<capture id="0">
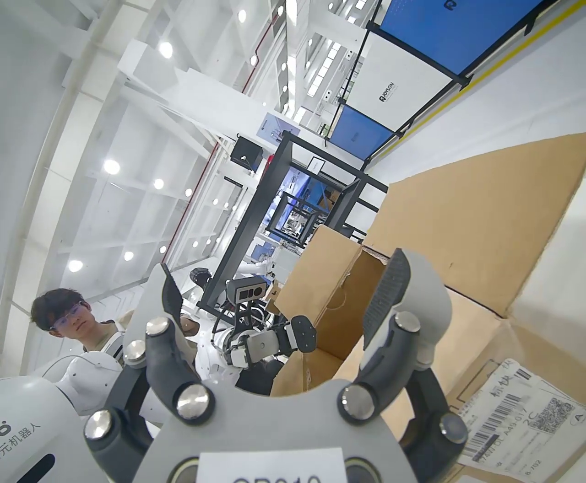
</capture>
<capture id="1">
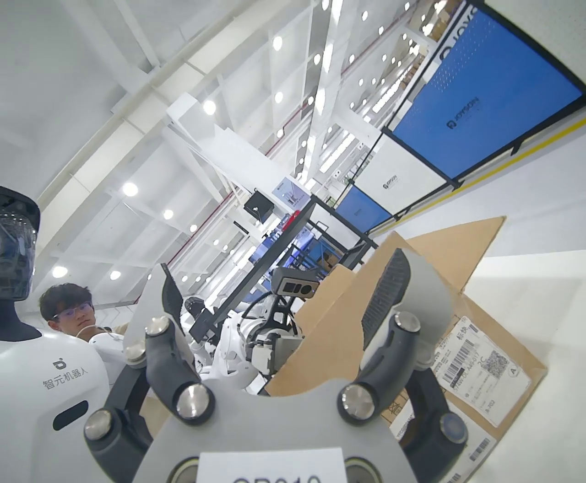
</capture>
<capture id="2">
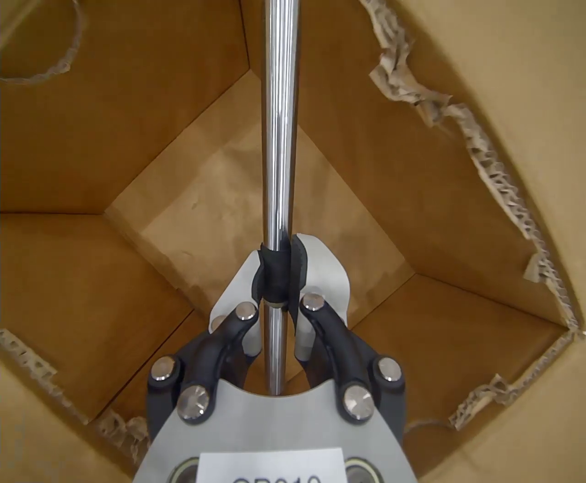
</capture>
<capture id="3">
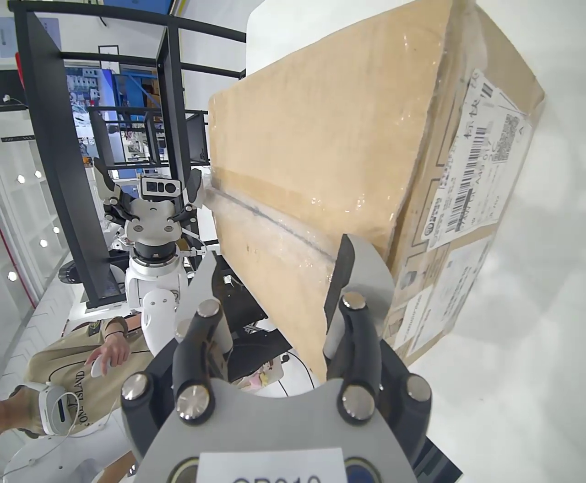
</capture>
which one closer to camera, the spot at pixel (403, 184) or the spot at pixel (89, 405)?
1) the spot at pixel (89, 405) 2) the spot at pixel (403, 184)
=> 2
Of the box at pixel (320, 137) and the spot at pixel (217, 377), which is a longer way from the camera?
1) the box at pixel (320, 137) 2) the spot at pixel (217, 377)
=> 1
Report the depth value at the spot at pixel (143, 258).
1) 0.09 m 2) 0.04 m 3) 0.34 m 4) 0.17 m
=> 3
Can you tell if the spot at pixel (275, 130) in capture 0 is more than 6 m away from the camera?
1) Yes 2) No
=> 2
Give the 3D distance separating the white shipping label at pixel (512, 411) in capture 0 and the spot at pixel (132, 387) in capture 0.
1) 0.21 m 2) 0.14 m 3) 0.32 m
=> 1
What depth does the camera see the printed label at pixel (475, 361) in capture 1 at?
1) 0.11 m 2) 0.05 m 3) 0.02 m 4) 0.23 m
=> 4
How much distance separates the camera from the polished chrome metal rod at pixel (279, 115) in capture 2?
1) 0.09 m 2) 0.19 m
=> 1
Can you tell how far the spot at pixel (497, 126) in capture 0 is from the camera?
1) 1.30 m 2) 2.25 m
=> 1
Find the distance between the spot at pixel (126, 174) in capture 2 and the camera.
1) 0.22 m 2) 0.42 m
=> 1
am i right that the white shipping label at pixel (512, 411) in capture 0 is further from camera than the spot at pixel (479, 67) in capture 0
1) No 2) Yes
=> 1
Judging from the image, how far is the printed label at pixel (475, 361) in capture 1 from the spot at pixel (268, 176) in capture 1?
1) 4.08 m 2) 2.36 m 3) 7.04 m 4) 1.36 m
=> 1
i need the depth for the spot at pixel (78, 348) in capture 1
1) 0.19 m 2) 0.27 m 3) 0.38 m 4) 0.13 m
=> 3
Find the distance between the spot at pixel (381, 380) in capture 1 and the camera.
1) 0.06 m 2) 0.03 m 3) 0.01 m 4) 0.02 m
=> 1
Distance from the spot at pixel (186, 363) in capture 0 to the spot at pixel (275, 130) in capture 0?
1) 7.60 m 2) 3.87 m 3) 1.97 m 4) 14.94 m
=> 2
